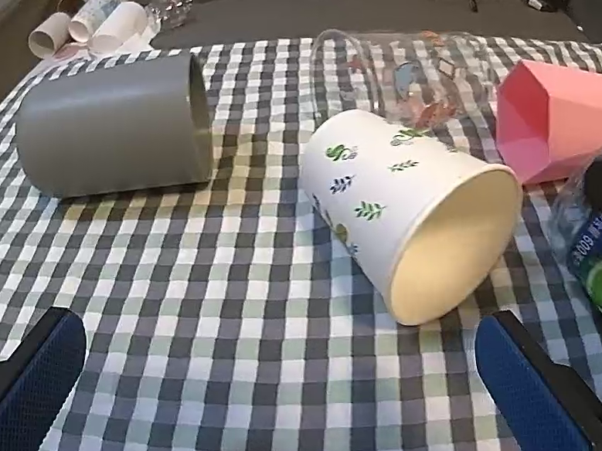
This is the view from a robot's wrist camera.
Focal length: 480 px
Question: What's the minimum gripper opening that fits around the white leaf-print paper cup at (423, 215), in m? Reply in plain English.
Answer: Side to side, the width of the white leaf-print paper cup at (423, 215) is about 0.059 metres.

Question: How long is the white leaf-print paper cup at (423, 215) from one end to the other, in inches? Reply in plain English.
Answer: The overall length of the white leaf-print paper cup at (423, 215) works out to 3.8 inches.

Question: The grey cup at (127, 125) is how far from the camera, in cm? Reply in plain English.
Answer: The grey cup at (127, 125) sits 22.5 centimetres from the camera.

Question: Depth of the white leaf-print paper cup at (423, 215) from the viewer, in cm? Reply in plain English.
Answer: The camera sees the white leaf-print paper cup at (423, 215) at a depth of 15.0 centimetres.

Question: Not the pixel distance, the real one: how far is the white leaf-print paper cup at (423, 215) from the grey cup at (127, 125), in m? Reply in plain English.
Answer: The distance separating the white leaf-print paper cup at (423, 215) and the grey cup at (127, 125) is roughly 0.148 metres.

